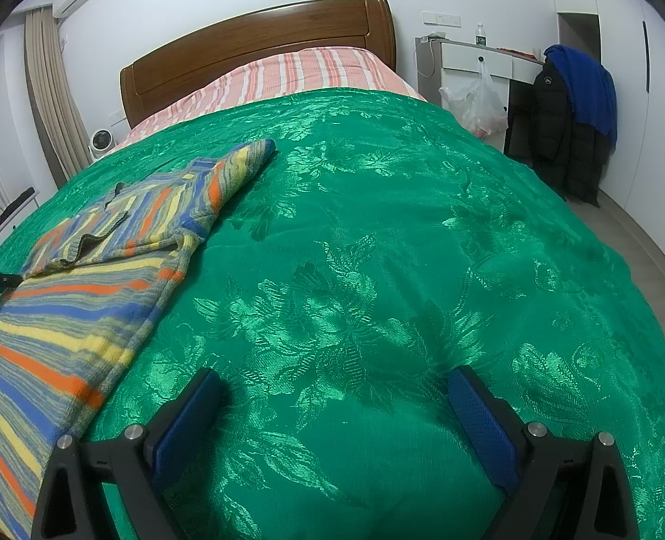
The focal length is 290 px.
I need to know which of point (x=365, y=157) and point (x=273, y=430) is farther from the camera.
=> Point (x=365, y=157), it's more distant.
What depth would a depth sensor at the camera report for point (x=240, y=180)?
=> Approximately 223 mm.
Distance between point (x=424, y=402) and point (x=240, y=180) please
=> It comes to 212 mm.
How far from the camera would you say point (x=195, y=349) is?
=> It's roughly 109 mm from the lens.
